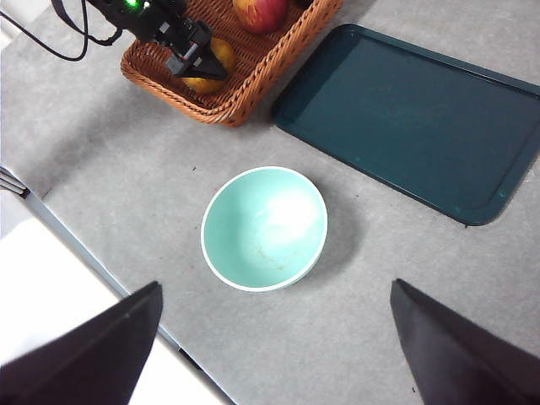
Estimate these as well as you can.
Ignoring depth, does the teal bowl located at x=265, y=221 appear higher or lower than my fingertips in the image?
Higher
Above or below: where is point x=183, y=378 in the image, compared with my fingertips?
Below
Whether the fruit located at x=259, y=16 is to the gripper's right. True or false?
False
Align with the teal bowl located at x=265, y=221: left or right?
left
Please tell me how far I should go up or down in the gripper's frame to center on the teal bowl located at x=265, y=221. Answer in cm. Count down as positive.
9.5
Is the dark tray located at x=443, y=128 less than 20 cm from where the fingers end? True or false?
False
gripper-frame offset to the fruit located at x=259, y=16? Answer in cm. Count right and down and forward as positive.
-2.1, -11.3, 40.2
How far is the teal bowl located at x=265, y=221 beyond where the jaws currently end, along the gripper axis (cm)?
26.7
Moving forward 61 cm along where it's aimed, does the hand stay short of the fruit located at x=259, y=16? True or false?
False
